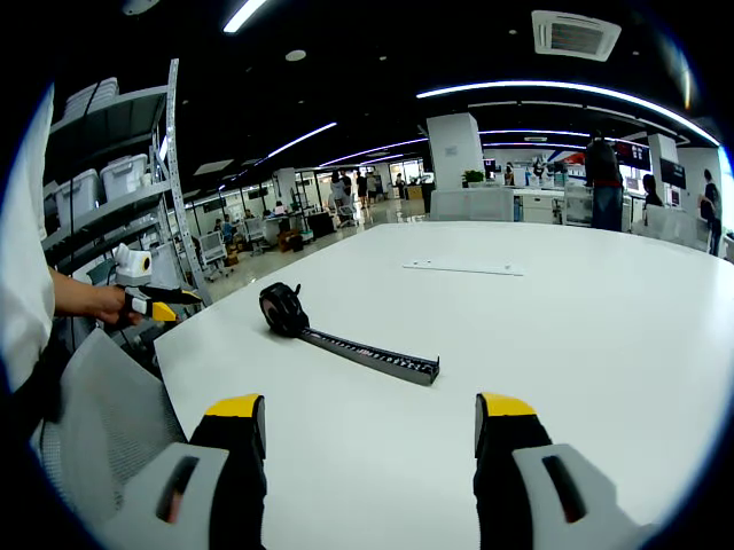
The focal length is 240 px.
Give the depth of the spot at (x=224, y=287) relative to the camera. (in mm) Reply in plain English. The camera sees the spot at (x=224, y=287) at a depth of 3183mm.
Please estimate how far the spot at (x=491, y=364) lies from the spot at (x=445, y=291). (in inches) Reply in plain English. From the spot at (x=491, y=364) to the spot at (x=445, y=291) it is 8.3in.
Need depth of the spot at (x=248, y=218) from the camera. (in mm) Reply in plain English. In camera coordinates, the spot at (x=248, y=218) has a depth of 5019mm.
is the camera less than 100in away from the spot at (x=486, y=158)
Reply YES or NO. NO
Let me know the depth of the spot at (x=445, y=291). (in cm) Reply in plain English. Relative to the camera, the spot at (x=445, y=291) sits at a depth of 44.3cm.
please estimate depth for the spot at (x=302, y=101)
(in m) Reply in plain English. The z-distance from the camera to the spot at (x=302, y=101) is 2.823m.
